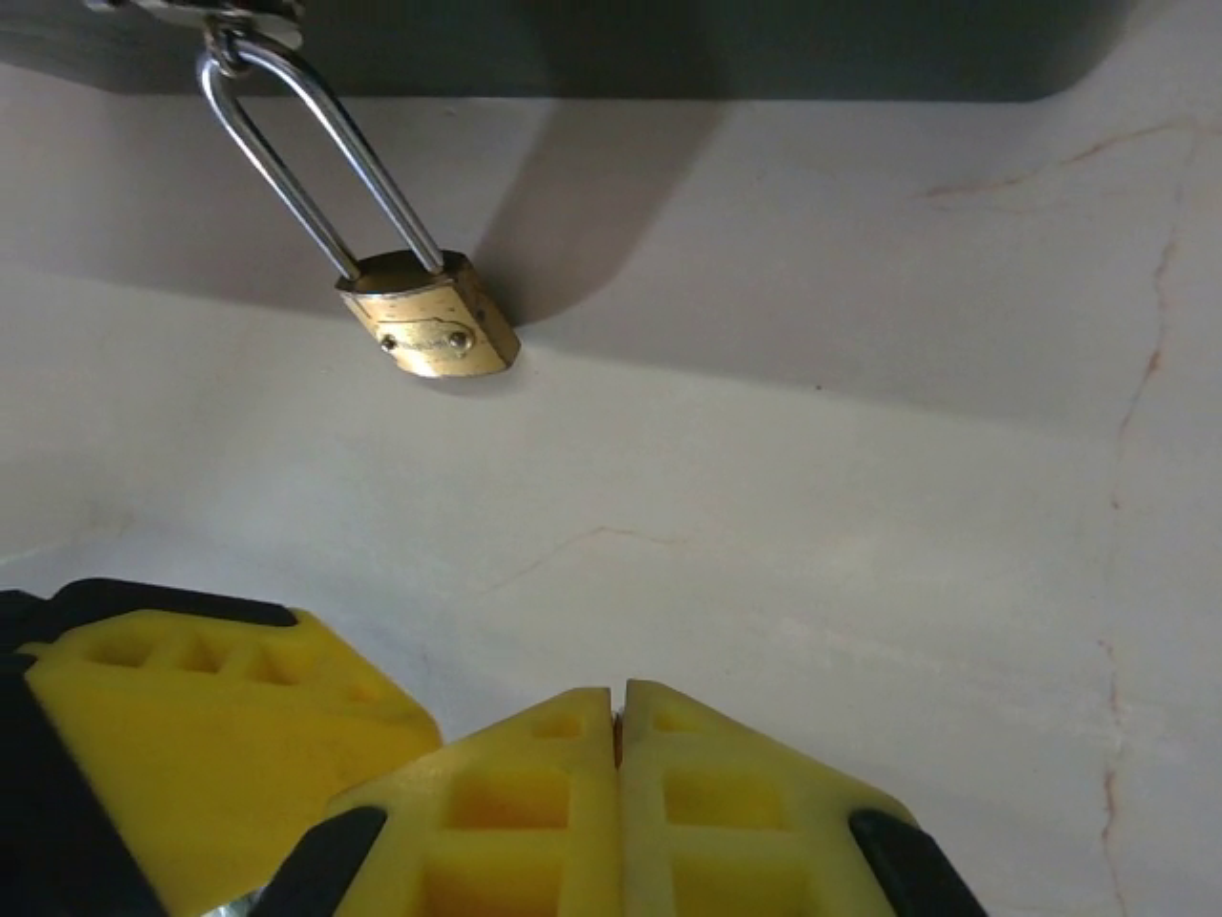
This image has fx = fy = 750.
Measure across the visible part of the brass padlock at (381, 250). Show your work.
Real size ≈ 7.4 cm
Edge pixels: (206, 34), (482, 374)
Size in the image = √((482 - 206)² + (374 - 34)²) = 438 px
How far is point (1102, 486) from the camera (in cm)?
12.3
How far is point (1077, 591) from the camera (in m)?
0.13
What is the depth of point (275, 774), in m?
0.11
